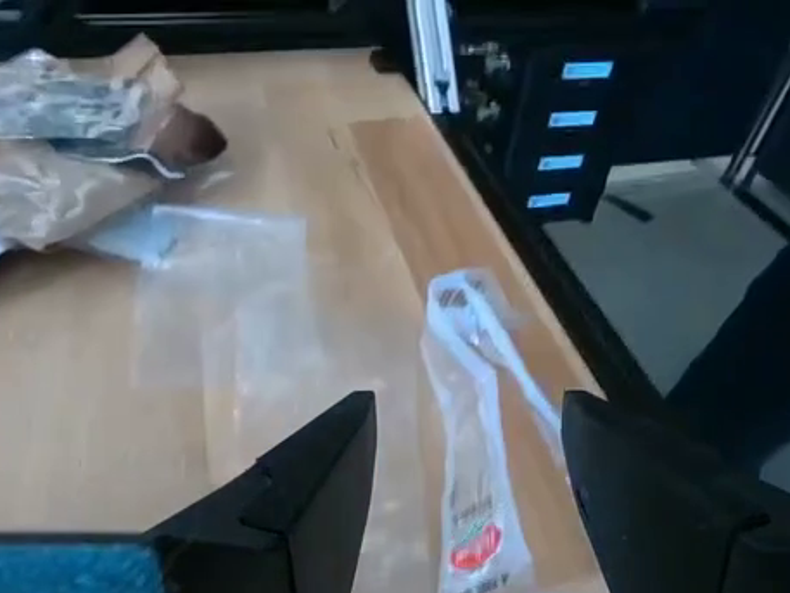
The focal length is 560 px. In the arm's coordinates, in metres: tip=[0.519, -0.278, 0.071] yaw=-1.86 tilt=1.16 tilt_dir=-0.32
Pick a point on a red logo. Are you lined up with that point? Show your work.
Red logo: at (476, 548)
Going straight down, the gripper lands at: (432, 567)
Gap right in the picture ≈ 0.010 m
Gap up in the picture ≈ 0.000 m
Picture right, in the arm's axes = (cos(yaw), sin(yaw)) = (cos(-1.86), sin(-1.86)) = (-0.285, -0.958)
Picture up, in the arm's axes = (-sin(yaw), cos(yaw)) = (0.958, -0.285)
Move = gap right * picture right + gap up * picture up = 0.010 * (-0.285, -0.958) + 0.000 * (0.958, -0.285) = (-0.003, -0.010) m
New position = tip + move = (0.519, -0.278) + (-0.003, -0.010) = (0.516, -0.288) m
Length of the move = sqrt((-0.003)^2 + (-0.010)^2) = 0.010 m
Lined up (within 0.02 m)? 0.010 < 0.02, so yes
